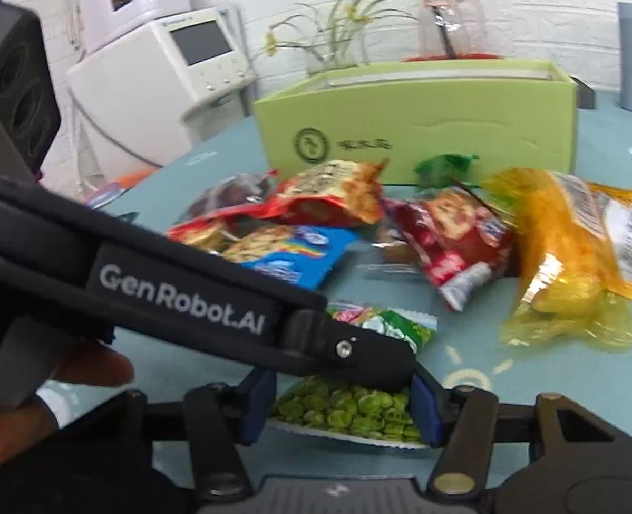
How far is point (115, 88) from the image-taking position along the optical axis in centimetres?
80.0

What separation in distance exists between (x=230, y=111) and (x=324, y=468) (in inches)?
36.02

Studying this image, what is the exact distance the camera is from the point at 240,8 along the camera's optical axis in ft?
2.67

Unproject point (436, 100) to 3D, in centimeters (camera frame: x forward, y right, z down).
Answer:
(27.9, 9.1, -12.2)

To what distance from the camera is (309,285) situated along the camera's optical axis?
0.22 metres

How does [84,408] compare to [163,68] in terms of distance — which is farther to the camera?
[163,68]

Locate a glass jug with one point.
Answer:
(450, 24)

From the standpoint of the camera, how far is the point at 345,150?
1.121 feet

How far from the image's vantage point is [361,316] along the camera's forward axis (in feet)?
0.53

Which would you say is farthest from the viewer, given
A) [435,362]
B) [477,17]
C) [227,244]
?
[477,17]

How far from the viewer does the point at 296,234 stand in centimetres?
25.2

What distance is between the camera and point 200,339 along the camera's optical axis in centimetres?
7.5

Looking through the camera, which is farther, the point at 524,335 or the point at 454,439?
the point at 524,335

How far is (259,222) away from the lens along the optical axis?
29.9 cm

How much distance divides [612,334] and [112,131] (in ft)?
3.50

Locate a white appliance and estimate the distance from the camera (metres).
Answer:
(160, 82), 0.739 metres

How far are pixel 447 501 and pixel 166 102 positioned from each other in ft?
2.88

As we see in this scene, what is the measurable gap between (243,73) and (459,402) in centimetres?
92.5

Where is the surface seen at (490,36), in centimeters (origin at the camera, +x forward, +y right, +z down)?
(63.1, 33.4, -44.0)
